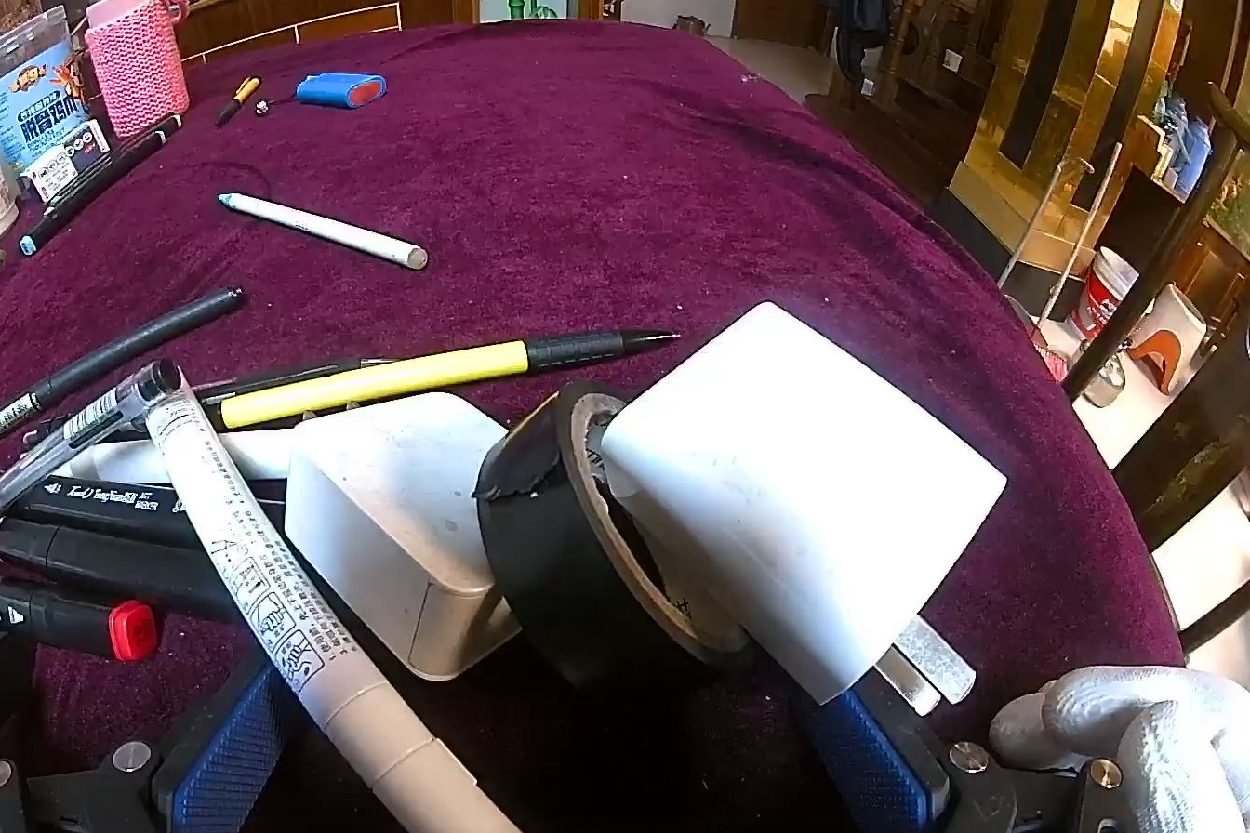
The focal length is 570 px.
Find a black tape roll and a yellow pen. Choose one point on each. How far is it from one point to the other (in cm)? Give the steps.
Black tape roll: pixel (577, 571), depth ≈ 7.6 cm
Yellow pen: pixel (520, 357), depth ≈ 14.9 cm
Offset in the image plane ≈ 4.4 cm
Depth offset = 14.9 - 7.6 = 7.3 cm
Total distance = √(offset in the image plane² + depth offset²) = √(4.4² + 7.3²) = 8.5 cm
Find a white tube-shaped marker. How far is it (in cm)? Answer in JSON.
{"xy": [411, 772], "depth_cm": 7.7}
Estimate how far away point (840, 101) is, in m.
2.345
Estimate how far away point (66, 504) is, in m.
0.111
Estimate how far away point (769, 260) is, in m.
0.200
